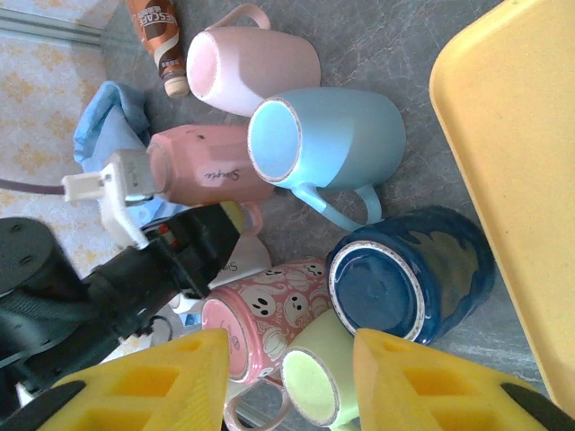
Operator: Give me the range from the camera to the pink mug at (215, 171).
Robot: 30.3 centimetres
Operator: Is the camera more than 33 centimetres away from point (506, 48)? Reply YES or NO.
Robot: NO
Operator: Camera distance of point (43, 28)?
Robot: 69.6 centimetres
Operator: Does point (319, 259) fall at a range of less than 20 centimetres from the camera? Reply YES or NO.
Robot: NO
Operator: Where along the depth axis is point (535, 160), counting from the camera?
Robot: 21.5 centimetres
